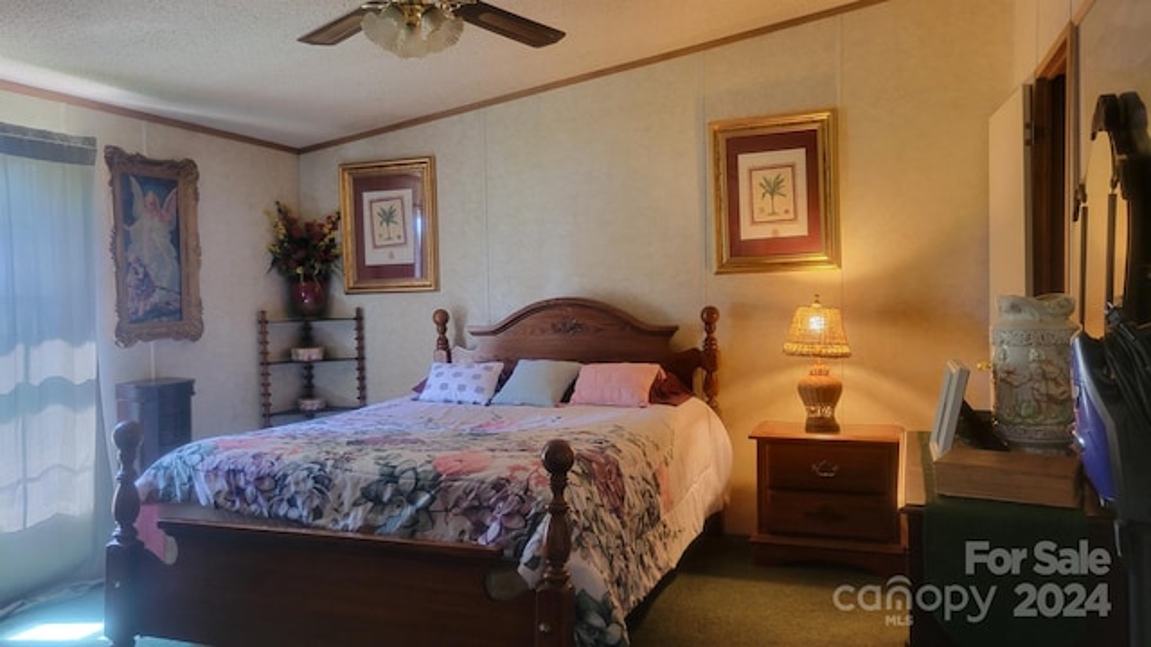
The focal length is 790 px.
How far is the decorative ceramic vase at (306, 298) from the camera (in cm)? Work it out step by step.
Opposite edges: (308, 278), (308, 318)
Real size ≈ 26.0 cm
Apparent size = 318 - 278 = 40 px
Depth = focal length · real size / apparent size = 790 · 26.0 / 40 = 513.5 cm
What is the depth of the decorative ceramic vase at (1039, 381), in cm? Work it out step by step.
Opposite edges: (1038, 295), (1038, 449)
Real size ≈ 30.5 cm
Apparent size = 449 - 295 = 154 px
Depth = focal length · real size / apparent size = 790 · 30.5 / 154 = 156.5 cm
